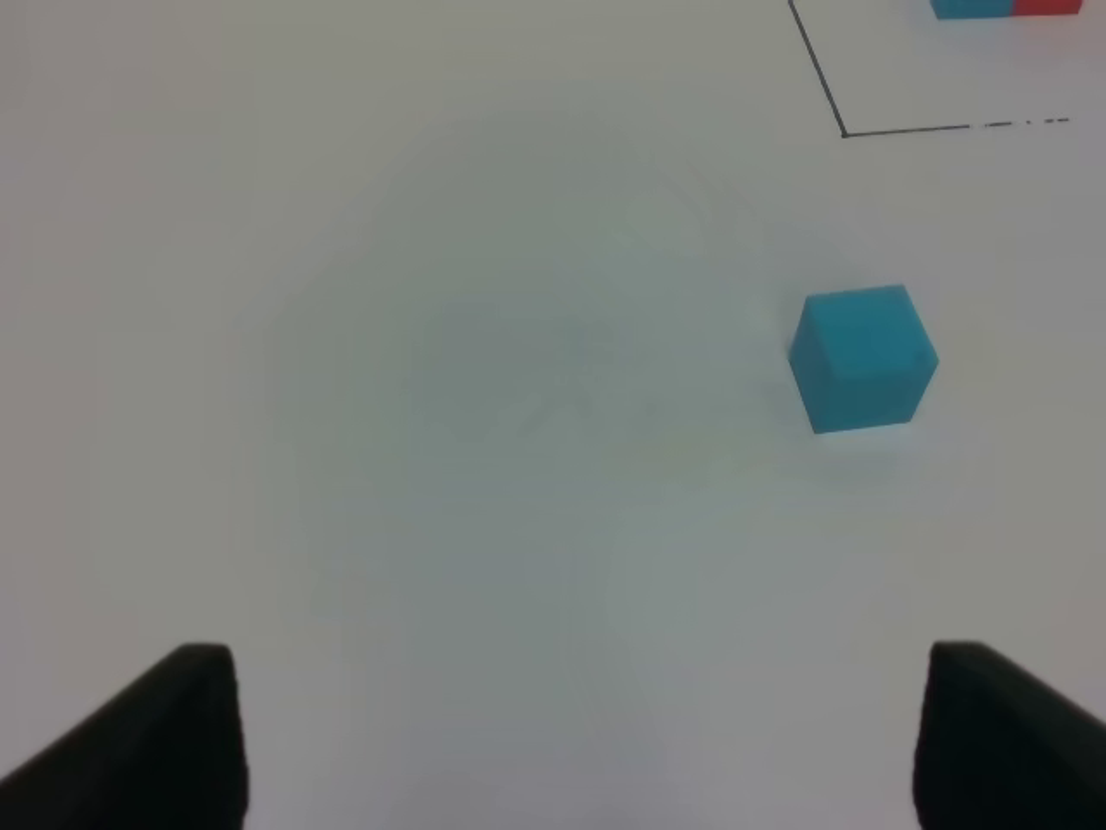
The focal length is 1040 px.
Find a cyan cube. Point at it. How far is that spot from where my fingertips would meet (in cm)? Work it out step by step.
Where the fingertips would meet: at (591, 677), depth ≈ 12.4 cm
Cyan cube: at (861, 355), depth ≈ 39.0 cm
Ahead = object depth − fingertip depth = 39.0 − 12.4 = 26.6 cm
Right of the fingertips ≈ 10.7 cm
Down from the fingertips ≈ -5.5 cm
Distance = √(ahead² + right² + down²) = √(26.6² + 10.7² + (-5.5)²) = 29.2 cm
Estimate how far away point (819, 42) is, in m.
0.569
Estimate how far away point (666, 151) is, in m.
0.517
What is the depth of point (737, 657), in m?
0.366
